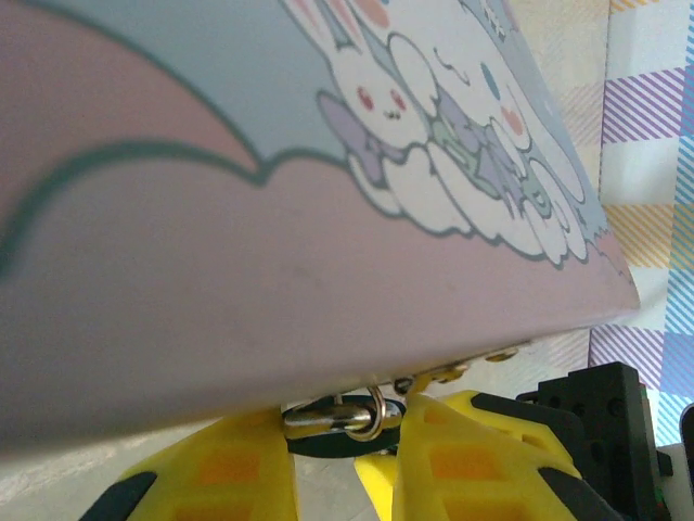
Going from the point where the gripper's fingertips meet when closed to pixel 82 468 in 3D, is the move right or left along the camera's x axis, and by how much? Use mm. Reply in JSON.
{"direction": "left", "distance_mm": 78}

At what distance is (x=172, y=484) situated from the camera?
0.060 metres

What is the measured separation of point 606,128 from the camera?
0.610 meters

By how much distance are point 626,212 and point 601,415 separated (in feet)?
1.834

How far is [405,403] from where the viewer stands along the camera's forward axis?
8.8cm

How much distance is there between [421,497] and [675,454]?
164mm

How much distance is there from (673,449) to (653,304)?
524 mm

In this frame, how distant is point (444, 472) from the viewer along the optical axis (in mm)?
62

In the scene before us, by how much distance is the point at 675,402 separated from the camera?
590mm

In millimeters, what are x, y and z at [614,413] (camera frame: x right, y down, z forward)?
(99, 55, 153)

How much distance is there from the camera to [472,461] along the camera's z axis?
0.223ft

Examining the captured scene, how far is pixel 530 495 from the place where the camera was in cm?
5.7

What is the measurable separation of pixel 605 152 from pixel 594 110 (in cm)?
12.5

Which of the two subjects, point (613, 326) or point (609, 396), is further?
point (613, 326)

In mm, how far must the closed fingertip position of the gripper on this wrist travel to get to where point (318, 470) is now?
127

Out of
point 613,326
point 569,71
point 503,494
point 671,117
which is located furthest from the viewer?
point 613,326

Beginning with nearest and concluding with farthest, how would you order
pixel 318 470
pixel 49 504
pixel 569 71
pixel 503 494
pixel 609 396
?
1. pixel 503 494
2. pixel 49 504
3. pixel 609 396
4. pixel 318 470
5. pixel 569 71

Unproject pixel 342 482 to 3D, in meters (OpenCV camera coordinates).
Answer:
(0.001, 0.113, 0.216)

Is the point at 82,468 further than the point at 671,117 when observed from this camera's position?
No

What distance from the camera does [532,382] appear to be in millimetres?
420

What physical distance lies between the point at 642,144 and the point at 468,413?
2.026ft

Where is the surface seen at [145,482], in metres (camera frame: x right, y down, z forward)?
(-0.028, 0.031, 0.060)

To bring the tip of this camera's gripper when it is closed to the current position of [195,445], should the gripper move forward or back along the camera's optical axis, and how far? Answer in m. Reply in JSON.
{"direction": "back", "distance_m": 0.022}

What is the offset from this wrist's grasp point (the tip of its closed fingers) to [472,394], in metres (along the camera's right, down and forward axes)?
(0.044, 0.010, 0.052)

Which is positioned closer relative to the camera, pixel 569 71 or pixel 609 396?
pixel 609 396

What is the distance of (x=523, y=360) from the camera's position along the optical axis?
394mm

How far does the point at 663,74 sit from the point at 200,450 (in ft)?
2.375
